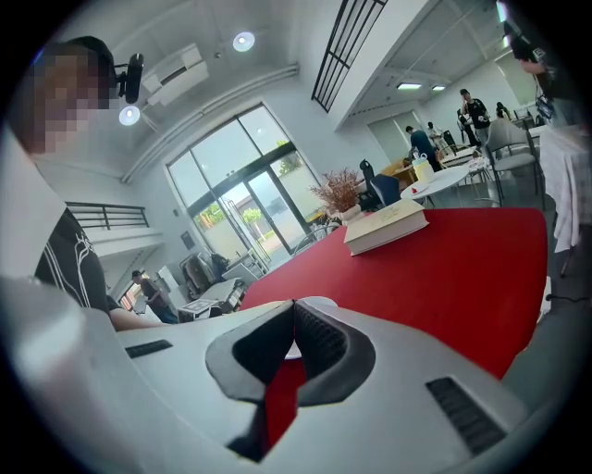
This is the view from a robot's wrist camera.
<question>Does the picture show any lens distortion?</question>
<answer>Yes, the view has strong fisheye distortion, with dark rounded corners.</answer>
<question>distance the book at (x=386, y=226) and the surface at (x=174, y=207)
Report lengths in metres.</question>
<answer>4.43</answer>
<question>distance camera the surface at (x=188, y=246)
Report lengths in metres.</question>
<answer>3.08</answer>
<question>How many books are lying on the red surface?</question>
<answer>One book.</answer>
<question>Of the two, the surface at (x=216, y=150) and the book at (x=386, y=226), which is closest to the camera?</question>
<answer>book at (x=386, y=226)</answer>
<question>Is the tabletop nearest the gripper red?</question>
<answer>Yes, the tabletop nearest the gripper is red.</answer>
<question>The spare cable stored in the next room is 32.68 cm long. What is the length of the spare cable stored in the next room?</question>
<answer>The spare cable is 32.68 cm long.</answer>
